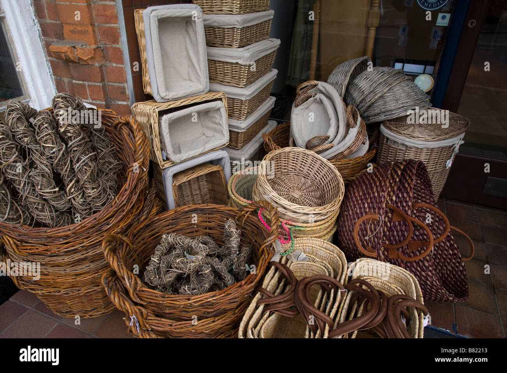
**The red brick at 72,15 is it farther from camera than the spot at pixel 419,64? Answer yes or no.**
no

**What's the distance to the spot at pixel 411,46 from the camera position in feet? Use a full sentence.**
Judging by eye, the spot at pixel 411,46 is 9.8 feet from the camera.

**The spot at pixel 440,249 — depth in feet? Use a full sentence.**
The z-distance from the camera to the spot at pixel 440,249 is 7.2 feet.

